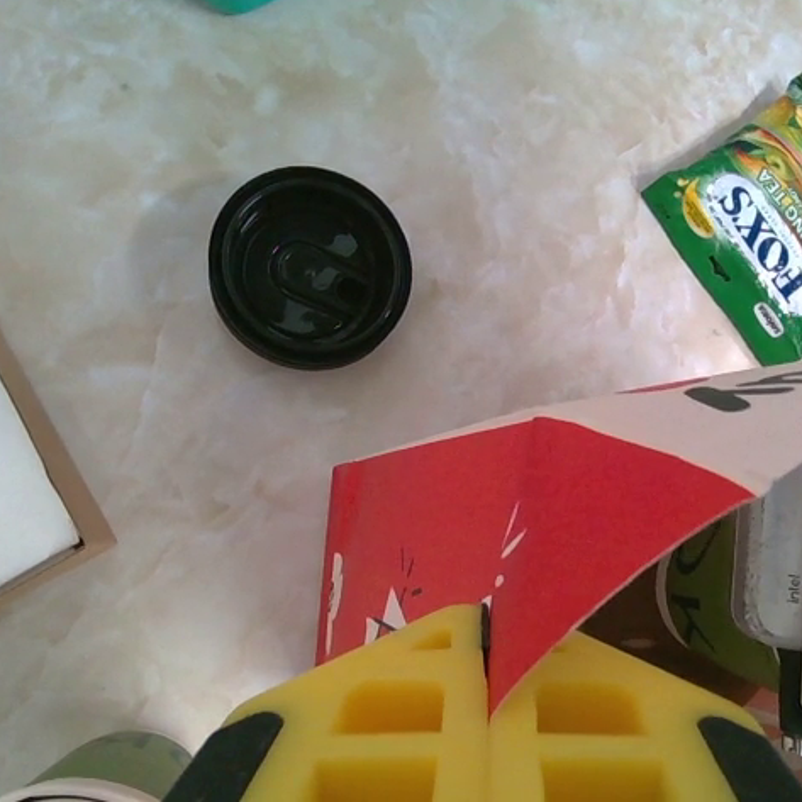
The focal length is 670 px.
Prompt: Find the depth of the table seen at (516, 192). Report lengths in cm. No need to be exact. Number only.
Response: 38

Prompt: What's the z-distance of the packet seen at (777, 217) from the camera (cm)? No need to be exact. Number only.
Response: 40

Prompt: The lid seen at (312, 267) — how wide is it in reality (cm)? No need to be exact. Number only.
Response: 9

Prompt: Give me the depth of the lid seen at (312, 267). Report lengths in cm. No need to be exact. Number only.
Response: 31

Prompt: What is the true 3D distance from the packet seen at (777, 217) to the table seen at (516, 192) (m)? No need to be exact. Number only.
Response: 0.16

